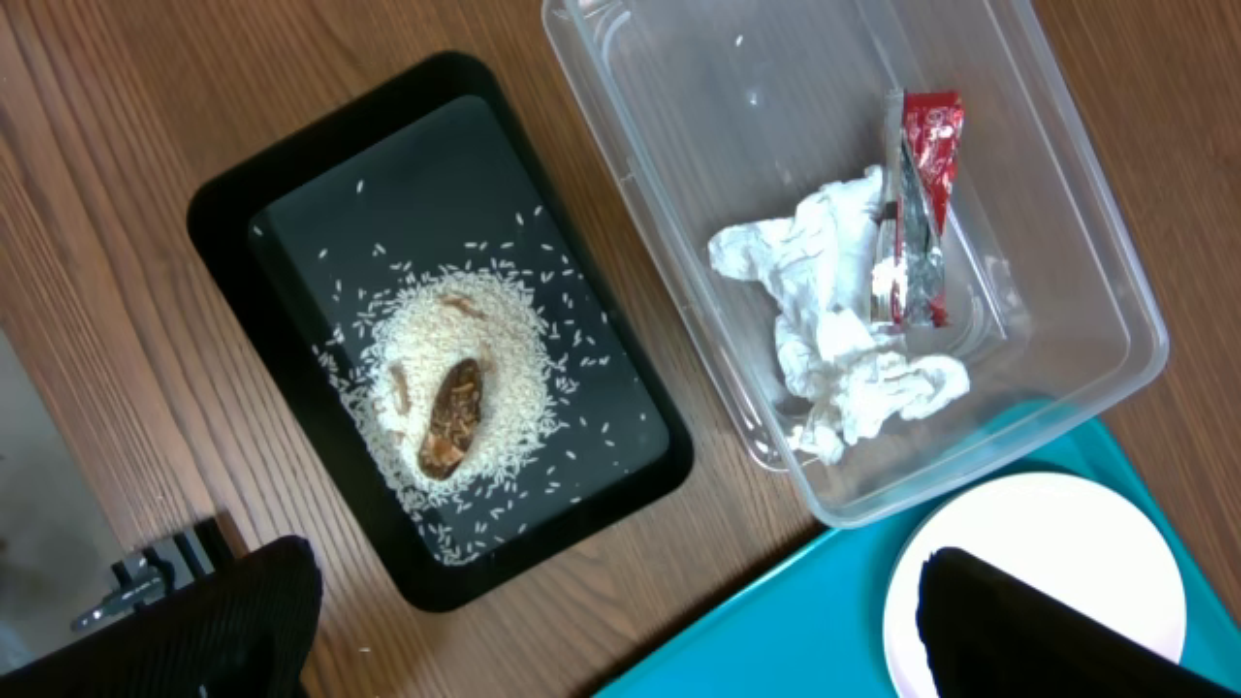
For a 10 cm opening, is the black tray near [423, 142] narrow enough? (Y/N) N
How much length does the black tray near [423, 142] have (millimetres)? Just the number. 282
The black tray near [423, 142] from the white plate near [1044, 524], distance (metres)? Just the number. 0.447
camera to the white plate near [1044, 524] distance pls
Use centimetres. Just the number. 39.3
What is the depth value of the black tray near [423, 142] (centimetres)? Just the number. 36.8
